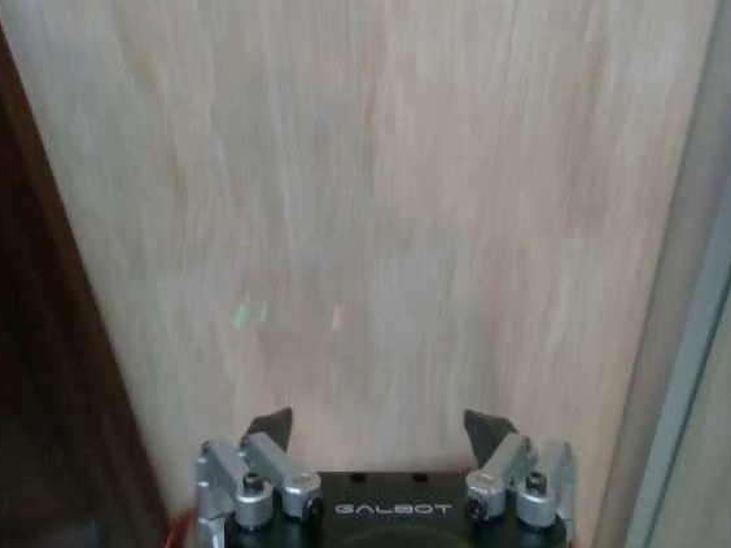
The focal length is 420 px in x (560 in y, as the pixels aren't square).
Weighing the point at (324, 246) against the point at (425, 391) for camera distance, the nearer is the point at (324, 246).
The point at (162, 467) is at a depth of 41.7 cm.
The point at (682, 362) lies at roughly 33.9 cm from the camera.
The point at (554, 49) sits 28.8 cm from the camera.
